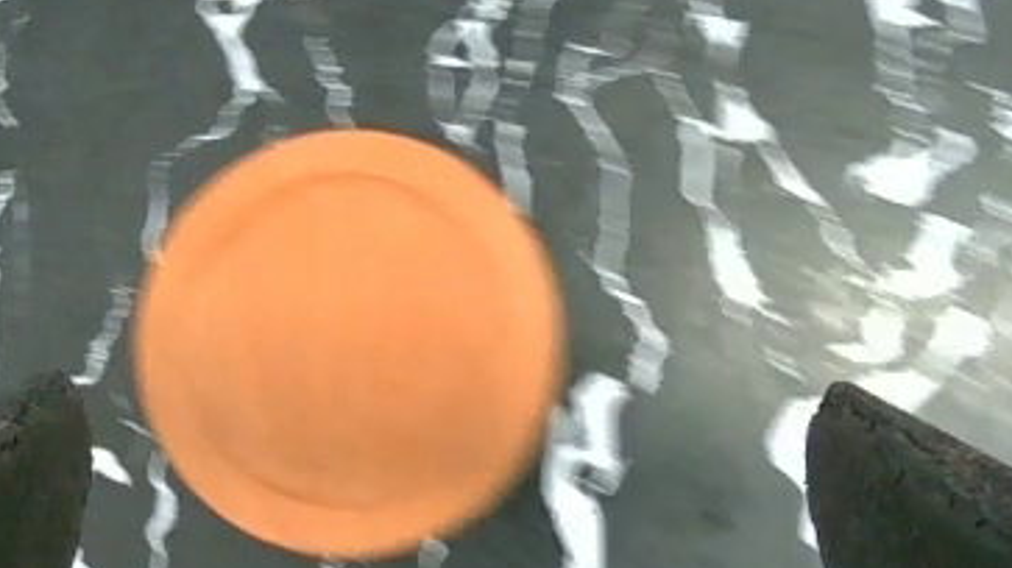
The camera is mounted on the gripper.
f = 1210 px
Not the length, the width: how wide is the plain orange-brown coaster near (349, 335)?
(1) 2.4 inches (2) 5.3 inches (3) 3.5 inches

3

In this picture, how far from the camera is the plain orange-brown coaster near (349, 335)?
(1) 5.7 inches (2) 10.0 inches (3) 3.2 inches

2

